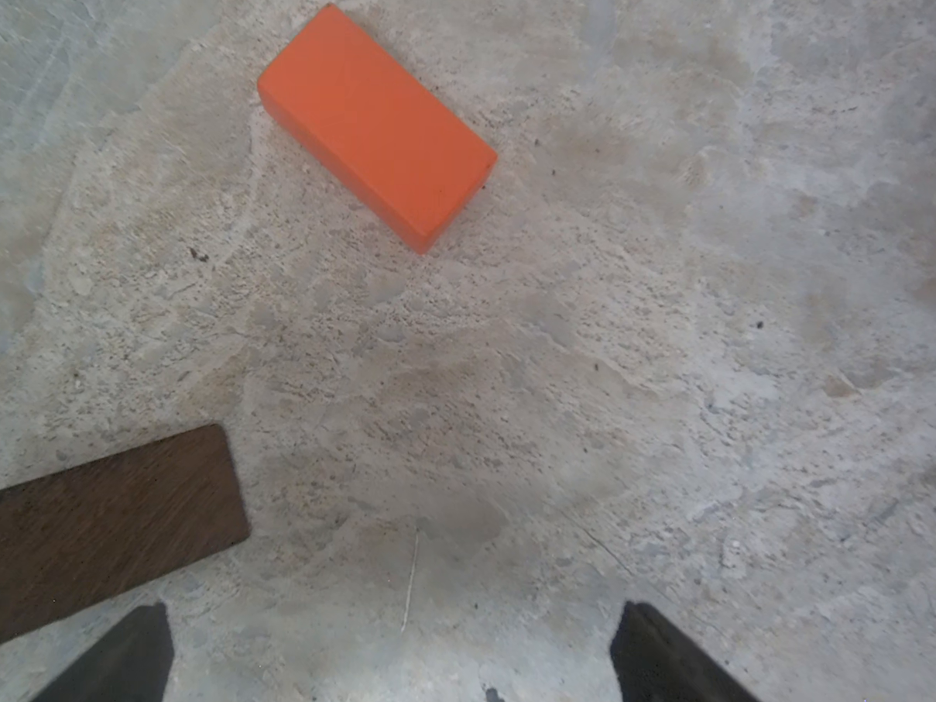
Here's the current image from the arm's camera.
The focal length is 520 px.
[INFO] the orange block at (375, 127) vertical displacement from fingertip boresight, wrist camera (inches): 2.8 up
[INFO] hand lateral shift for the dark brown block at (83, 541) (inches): 2.8 left
